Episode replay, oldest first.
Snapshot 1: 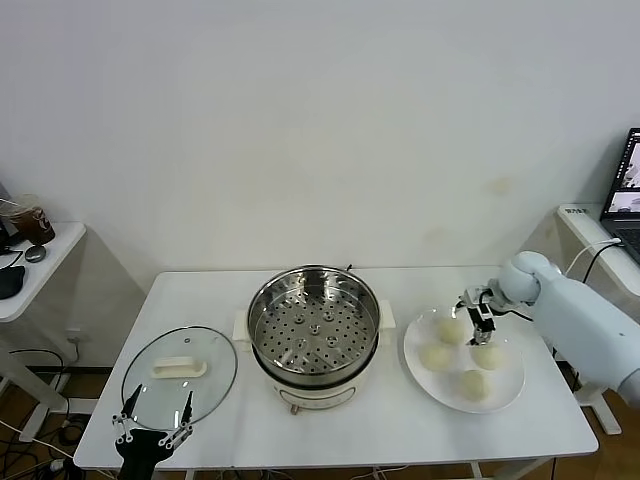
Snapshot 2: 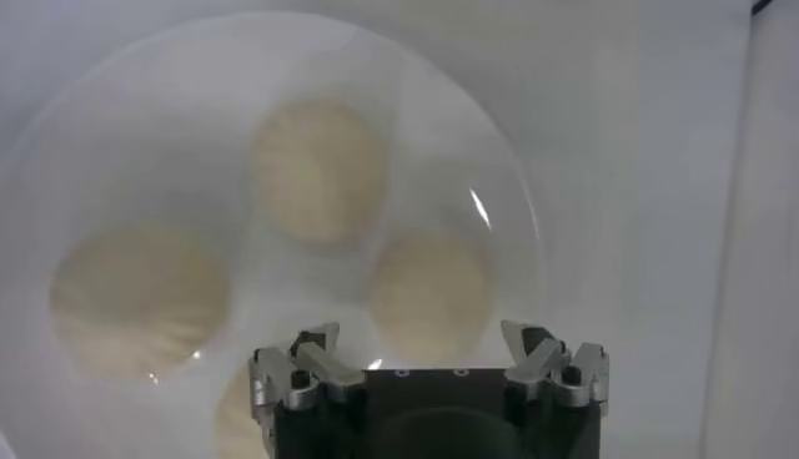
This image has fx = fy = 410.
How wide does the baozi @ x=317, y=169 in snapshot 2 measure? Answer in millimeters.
79

